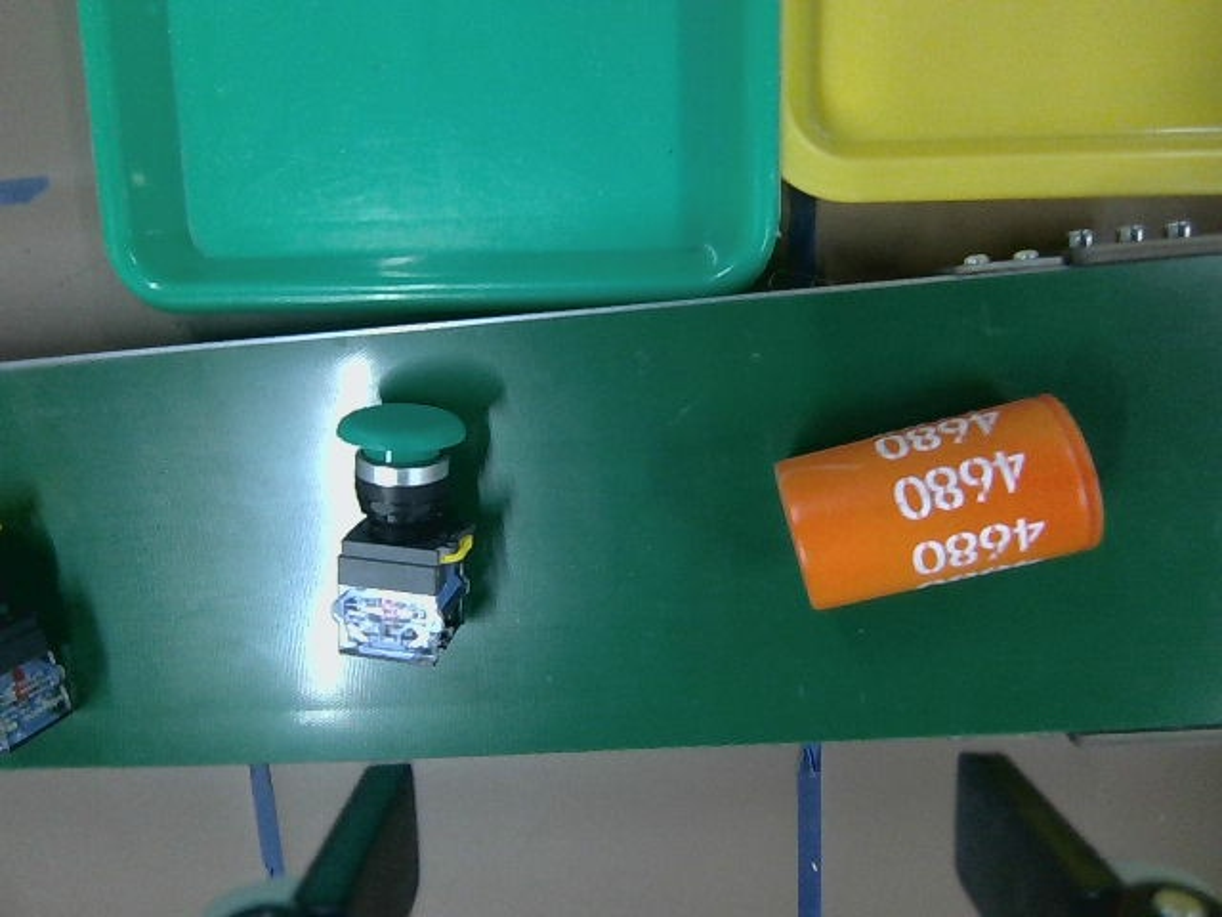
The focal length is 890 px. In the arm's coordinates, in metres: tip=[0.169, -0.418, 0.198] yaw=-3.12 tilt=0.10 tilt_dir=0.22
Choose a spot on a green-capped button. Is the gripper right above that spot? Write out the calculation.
Green-capped button: pixel (392, 434)
Spot straight below the gripper: (691, 581)
Gap right in the image ≈ -0.087 m
Gap up in the image ≈ 0.053 m
Image right, in the arm's axes = (cos(yaw), sin(yaw)) = (cos(-3.12), sin(-3.12)) = (-1.000, -0.022)
Image up, in the arm's axes = (-sin(yaw), cos(yaw)) = (0.022, -1.000)
Move = gap right × image right + gap up × image up = -0.087 × (-1.000, -0.022) + 0.053 × (0.022, -1.000) = (0.088, -0.051) m
Target = tip + move = (0.169, -0.418) + (0.088, -0.051) = (0.257, -0.469) m
Distance to move = √(0.088² + (-0.051)²) = 0.102 m
Lined up (within 0.02 m)? 0.102 ≥ 0.02, so no
